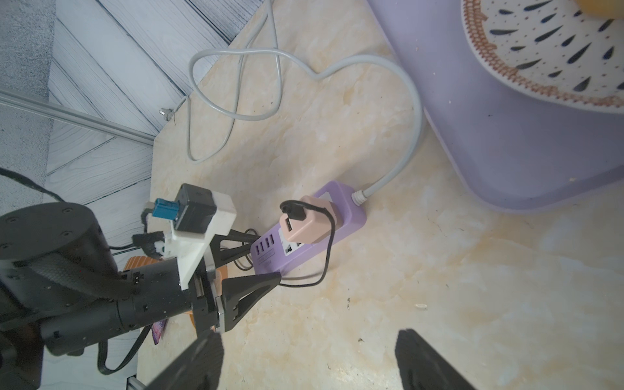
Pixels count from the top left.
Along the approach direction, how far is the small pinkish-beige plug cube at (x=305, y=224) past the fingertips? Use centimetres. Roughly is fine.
10 centimetres
